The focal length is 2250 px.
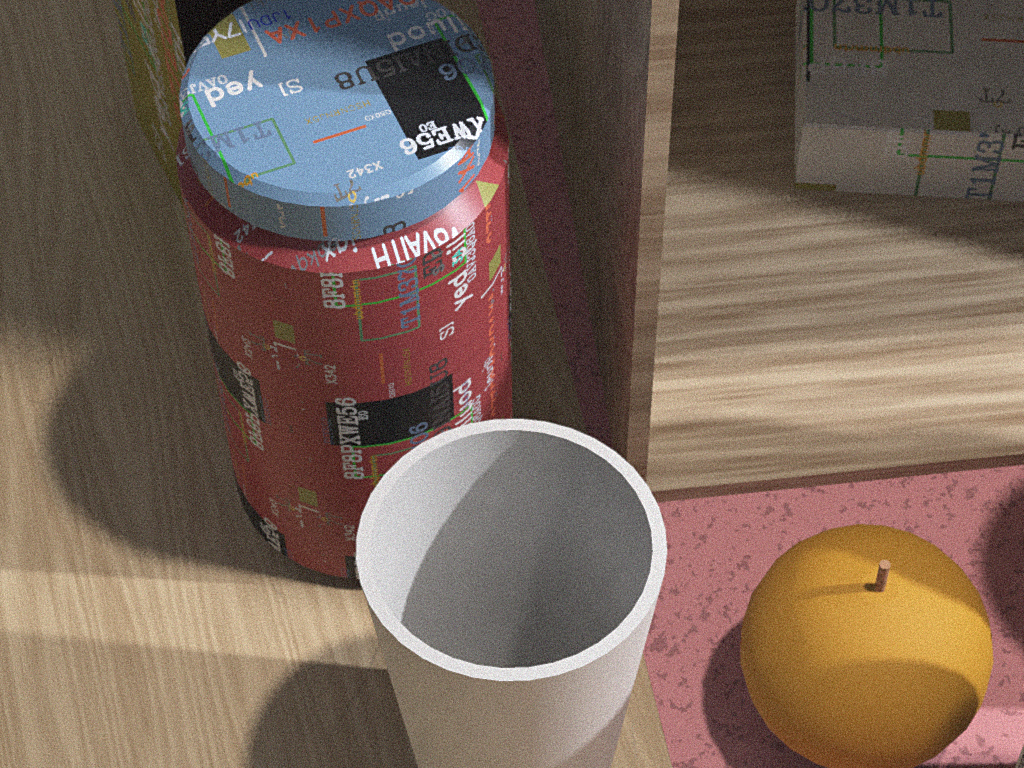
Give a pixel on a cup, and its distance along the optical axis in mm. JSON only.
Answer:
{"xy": [512, 592], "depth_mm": 536}

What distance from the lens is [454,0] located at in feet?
2.353

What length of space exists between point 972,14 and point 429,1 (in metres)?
0.224

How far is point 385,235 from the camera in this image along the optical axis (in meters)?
0.482

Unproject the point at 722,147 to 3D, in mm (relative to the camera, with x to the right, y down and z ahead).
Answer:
(63, -70, 670)

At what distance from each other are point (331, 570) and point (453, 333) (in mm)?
95

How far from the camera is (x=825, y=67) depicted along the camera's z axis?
65.1 centimetres

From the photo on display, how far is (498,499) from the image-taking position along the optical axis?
510 mm

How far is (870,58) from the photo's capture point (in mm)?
653

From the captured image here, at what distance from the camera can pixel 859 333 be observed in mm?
628

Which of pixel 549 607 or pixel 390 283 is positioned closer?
pixel 390 283

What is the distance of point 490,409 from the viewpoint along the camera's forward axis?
21.74 inches

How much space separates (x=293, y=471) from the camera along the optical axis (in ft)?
1.797

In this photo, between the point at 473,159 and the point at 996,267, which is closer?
the point at 473,159

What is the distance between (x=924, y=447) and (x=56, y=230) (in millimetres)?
258

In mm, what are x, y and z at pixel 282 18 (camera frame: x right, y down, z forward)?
(-51, -81, 500)

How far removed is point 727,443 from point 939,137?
0.111 m
